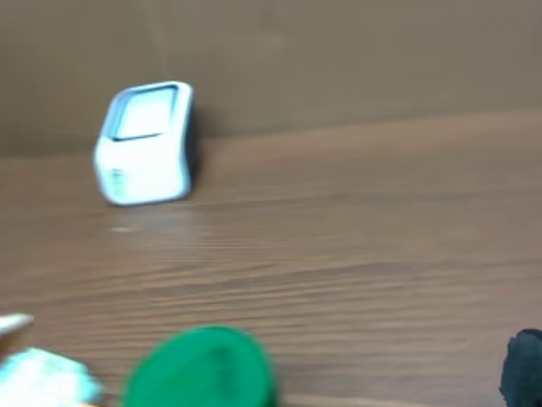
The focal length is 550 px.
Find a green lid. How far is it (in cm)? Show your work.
Pixel: (203, 402)
Endpoints: (127, 392), (276, 392)
Apparent size = 276 - 127 = 149 px
Actual size: about 6.3 cm
Depth = focal length * actual size / apparent size = 550 * 6.3 / 149 = 23.3 cm
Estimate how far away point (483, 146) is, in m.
0.518
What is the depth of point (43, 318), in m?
0.432
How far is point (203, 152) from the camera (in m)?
0.658
